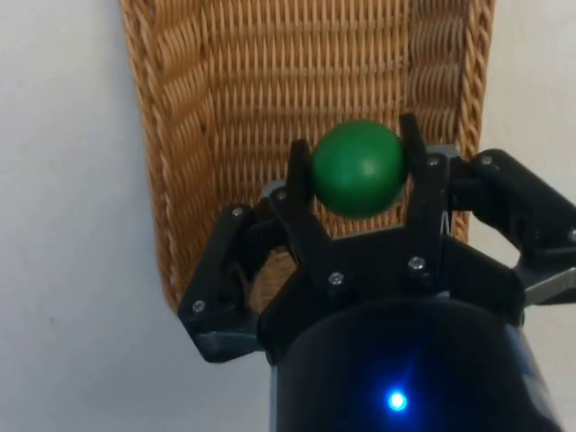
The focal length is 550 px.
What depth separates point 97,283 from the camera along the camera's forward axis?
0.408 meters

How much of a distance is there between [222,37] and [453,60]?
0.433 ft

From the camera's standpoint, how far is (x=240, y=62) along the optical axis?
330mm

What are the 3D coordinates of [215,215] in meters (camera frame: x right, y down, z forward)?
(-0.051, -0.007, 0.374)

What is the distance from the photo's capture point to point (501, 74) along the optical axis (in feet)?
1.161

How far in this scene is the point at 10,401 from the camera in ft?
1.493

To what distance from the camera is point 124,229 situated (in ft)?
1.278

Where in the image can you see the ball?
[357, 167]

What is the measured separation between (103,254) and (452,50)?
27.0 cm

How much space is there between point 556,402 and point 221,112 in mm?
396

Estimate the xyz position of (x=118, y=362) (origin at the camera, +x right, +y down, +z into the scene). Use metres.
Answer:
(-0.138, 0.110, 0.443)

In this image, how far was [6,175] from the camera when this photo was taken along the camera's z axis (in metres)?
0.367

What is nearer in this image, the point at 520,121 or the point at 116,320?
the point at 520,121

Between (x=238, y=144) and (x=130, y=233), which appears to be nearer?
(x=238, y=144)

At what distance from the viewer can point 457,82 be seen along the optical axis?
0.300 m

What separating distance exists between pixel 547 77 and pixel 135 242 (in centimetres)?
30.0

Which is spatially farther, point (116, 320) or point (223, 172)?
point (116, 320)

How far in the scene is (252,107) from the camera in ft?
1.121
